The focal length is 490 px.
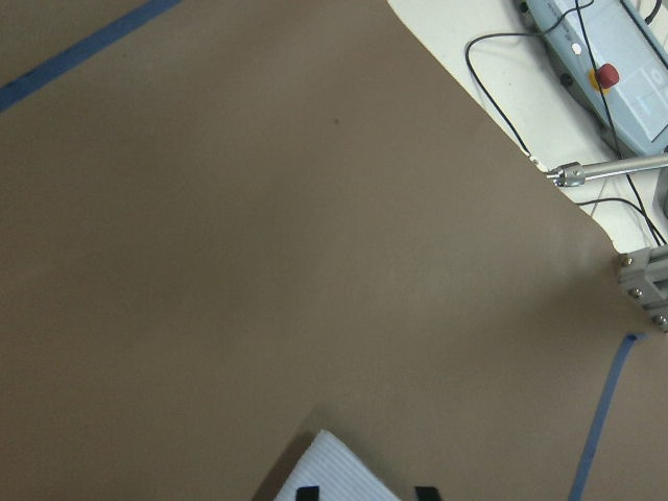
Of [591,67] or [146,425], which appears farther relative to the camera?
[591,67]

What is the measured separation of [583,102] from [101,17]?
0.581m

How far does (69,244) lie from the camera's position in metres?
0.228

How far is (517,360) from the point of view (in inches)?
12.87

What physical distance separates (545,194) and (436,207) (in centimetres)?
11.3

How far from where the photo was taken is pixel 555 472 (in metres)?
0.314

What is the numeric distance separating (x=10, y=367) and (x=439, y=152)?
0.286 metres

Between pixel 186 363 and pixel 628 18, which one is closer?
pixel 186 363

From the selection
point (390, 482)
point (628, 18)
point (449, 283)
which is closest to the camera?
point (390, 482)

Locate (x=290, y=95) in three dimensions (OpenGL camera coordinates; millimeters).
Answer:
(-28, 100, -308)

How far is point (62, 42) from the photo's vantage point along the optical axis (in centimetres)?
25.3

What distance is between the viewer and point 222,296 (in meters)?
0.252

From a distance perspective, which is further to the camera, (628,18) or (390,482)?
(628,18)

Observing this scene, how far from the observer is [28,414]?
0.202 meters

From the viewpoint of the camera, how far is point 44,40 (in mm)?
250

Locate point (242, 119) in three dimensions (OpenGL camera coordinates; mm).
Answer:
(-54, 79, -288)

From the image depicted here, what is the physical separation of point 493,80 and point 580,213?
0.802ft

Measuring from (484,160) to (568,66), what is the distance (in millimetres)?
343

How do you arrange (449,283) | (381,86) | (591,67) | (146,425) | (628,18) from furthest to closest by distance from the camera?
(628,18) → (591,67) → (381,86) → (449,283) → (146,425)

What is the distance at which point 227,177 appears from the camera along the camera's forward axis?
0.894ft

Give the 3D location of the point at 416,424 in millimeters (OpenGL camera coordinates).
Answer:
(47, -98, -280)

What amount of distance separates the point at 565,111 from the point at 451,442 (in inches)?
19.57

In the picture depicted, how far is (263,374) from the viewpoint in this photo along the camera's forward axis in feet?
0.819
